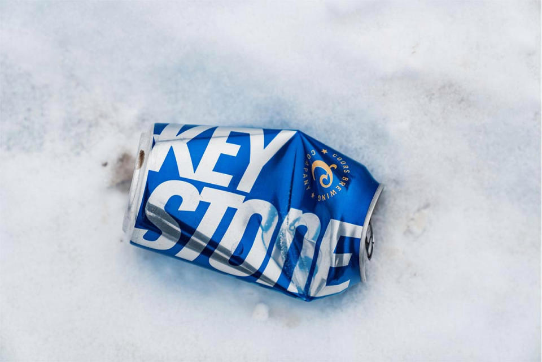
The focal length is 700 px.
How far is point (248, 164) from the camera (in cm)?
32.1
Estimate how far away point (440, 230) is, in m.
0.366
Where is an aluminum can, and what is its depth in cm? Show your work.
Location: (254, 207)
Opposite edges: (134, 175), (371, 236)
Apparent size = sqrt((371 - 134)^2 + (236 - 175)^2) = 245 px
Real size: about 11.3 cm
Distance from the camera = focal length * real size / apparent size = 700 * 11.3 / 245 = 32.3 cm
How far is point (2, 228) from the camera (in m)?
0.372
